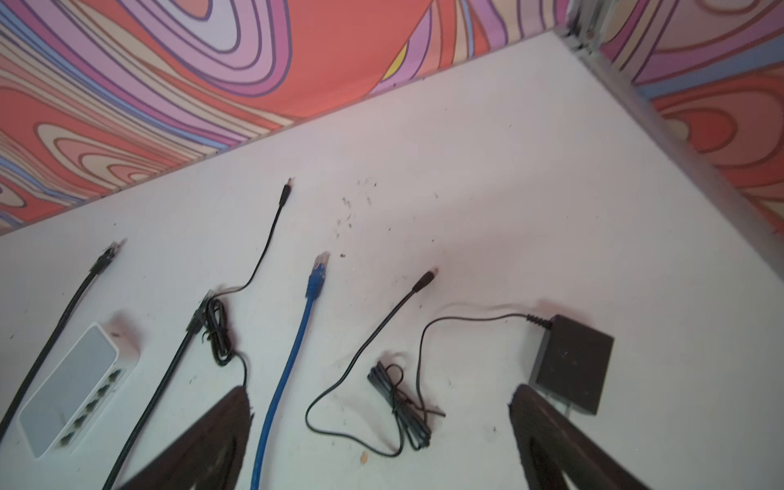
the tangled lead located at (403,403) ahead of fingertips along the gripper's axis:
2.8 inches.
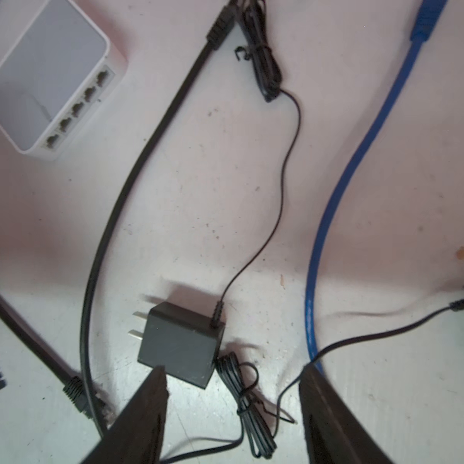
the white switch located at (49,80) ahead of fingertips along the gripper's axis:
6.2 inches.
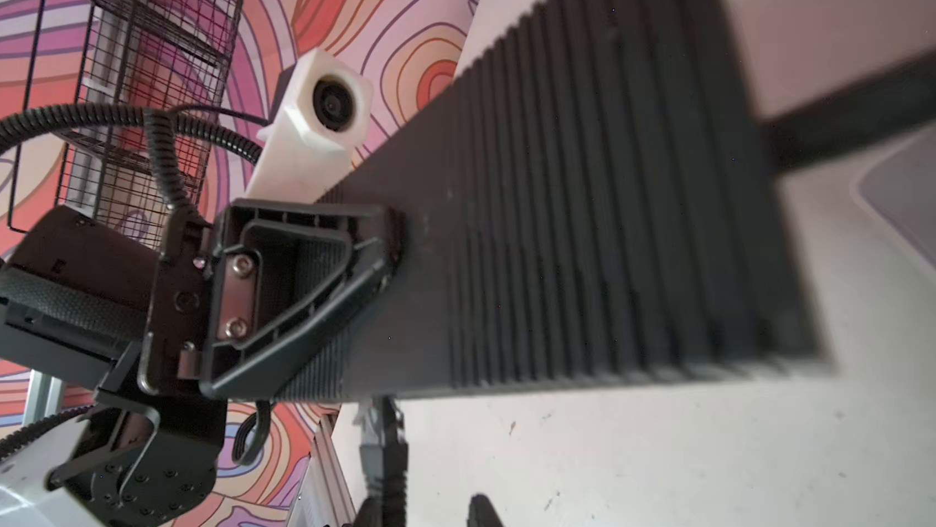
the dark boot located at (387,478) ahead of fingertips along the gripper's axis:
0.3 inches.
